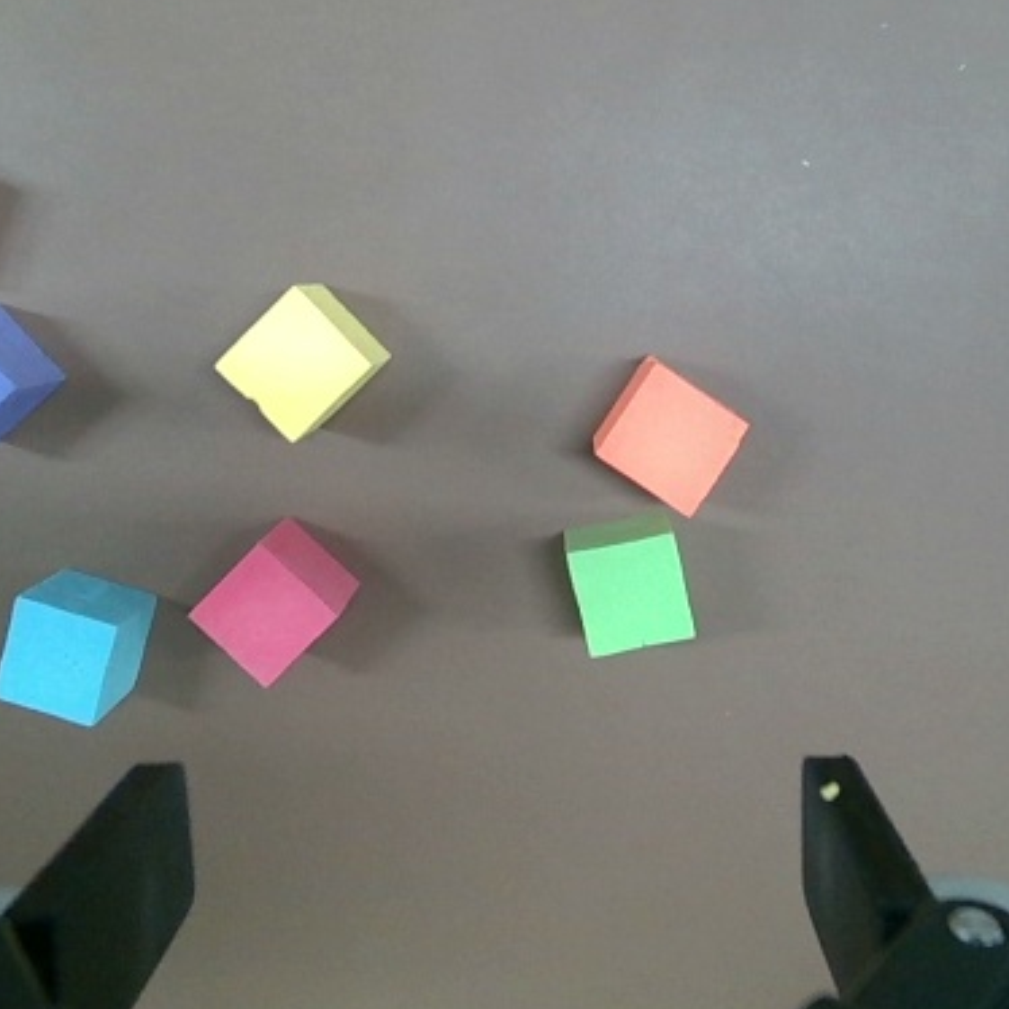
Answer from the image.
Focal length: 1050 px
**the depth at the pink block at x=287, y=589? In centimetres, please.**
Around 56.2 cm

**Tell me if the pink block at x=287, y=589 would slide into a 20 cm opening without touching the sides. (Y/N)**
Y

